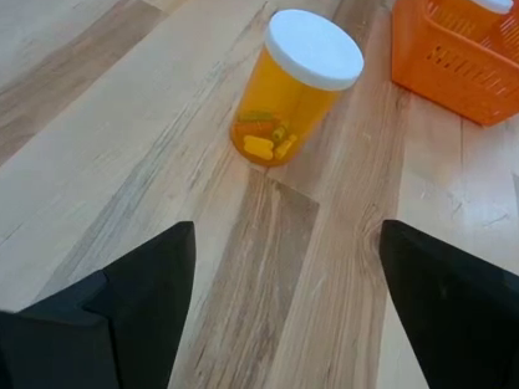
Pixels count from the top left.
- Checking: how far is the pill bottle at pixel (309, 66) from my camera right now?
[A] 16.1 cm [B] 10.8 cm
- [A]
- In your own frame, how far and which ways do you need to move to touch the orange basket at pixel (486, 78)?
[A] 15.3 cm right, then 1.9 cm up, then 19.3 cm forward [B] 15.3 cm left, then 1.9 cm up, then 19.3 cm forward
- [A]
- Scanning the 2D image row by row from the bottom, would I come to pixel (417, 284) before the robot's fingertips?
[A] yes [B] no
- [A]
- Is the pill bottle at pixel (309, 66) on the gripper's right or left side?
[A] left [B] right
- [B]
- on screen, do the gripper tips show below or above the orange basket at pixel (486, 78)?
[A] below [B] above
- [A]
